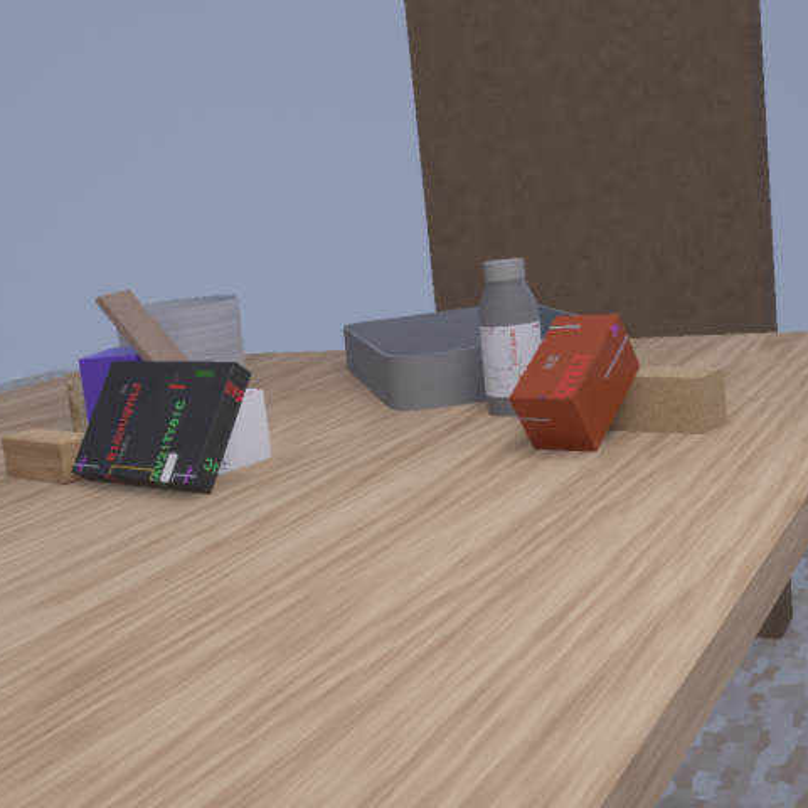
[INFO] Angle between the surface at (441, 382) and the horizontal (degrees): 90
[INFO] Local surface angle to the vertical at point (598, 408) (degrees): 0
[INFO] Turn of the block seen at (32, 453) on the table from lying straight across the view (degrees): 40
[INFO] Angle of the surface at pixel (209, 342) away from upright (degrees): 1
